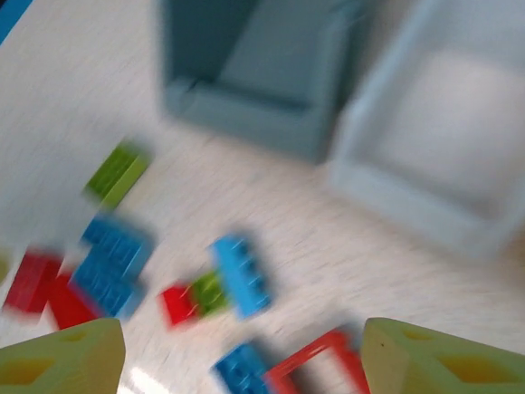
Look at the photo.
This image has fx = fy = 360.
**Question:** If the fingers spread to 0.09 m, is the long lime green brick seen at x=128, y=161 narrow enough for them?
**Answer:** Yes.

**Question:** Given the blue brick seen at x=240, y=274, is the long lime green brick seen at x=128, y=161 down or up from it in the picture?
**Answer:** Up.

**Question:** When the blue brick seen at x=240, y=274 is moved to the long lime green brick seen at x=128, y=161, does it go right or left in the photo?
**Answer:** Left.

